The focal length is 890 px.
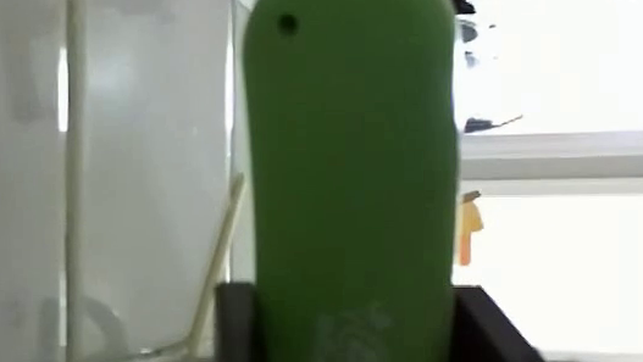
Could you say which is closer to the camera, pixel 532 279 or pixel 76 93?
pixel 76 93

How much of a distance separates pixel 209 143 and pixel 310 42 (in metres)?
0.13

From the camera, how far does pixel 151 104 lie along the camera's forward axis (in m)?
0.22

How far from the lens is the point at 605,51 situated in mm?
5079

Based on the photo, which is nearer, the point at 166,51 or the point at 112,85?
the point at 112,85

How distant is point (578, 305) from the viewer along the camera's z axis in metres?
5.04

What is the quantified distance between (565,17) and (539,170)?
0.83 metres

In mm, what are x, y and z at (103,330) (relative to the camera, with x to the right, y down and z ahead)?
(-48, 33, 190)

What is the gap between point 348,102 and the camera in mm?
141

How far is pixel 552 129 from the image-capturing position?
5160mm

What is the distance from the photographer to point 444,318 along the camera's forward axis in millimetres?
156

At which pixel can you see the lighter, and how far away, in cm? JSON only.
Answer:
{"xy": [354, 155], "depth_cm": 14.4}

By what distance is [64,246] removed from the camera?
0.17 m

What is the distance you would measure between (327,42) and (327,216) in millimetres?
28

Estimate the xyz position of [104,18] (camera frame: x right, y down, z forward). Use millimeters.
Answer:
(-48, -36, 196)

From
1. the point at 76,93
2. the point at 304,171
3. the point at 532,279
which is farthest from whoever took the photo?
the point at 532,279

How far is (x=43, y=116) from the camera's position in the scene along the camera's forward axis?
0.550 ft

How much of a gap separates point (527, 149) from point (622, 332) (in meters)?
1.09
